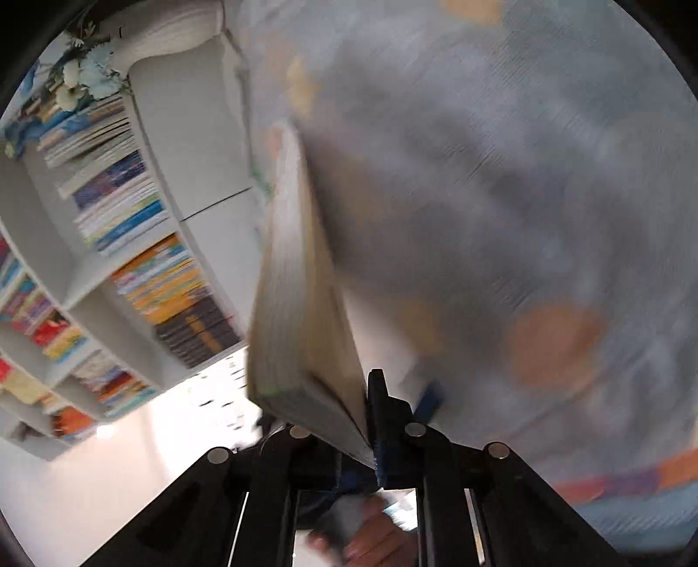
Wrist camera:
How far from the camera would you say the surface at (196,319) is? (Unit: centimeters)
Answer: About 69.4 cm
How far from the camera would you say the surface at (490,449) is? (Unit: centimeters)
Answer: About 7.0 cm
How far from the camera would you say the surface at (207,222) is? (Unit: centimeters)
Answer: About 55.1 cm
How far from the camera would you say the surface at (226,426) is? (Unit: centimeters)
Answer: About 173.7 cm
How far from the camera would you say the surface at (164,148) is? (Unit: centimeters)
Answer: About 37.7 cm
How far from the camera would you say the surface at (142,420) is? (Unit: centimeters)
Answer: About 166.9 cm
